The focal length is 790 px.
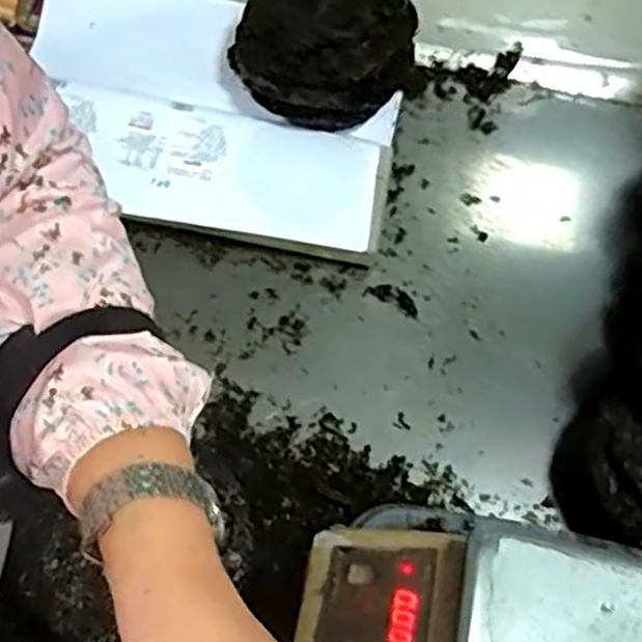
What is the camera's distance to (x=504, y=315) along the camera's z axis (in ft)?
3.135

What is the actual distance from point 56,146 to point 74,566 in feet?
1.458

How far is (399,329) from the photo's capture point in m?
0.930

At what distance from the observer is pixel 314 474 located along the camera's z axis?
0.800 m

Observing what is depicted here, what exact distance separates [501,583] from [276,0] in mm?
769

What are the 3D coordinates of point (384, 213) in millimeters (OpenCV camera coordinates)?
(72, -126, 1003)

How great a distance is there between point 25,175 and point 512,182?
0.831 meters

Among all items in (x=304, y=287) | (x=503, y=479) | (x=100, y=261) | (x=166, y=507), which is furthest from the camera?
(x=304, y=287)

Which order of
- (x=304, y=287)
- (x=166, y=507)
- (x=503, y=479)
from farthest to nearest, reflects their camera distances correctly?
(x=304, y=287) > (x=503, y=479) > (x=166, y=507)

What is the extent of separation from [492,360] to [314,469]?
254 millimetres

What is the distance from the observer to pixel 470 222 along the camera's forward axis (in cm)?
102.3

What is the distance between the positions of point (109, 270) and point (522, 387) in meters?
0.660

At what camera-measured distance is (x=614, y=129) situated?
115.0 centimetres

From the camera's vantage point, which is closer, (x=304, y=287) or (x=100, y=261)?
(x=100, y=261)

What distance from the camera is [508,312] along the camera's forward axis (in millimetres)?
959

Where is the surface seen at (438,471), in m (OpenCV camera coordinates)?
(0.121, 0.163, 0.841)

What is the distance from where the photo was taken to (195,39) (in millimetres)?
1074

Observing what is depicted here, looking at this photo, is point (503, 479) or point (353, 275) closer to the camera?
point (503, 479)

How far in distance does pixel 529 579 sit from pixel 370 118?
0.663 metres

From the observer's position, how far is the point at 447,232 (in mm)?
1011

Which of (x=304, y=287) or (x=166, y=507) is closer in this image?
(x=166, y=507)

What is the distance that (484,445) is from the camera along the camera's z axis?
0.865m

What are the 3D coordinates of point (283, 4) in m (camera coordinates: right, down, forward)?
(-0.051, -0.373, 1.001)
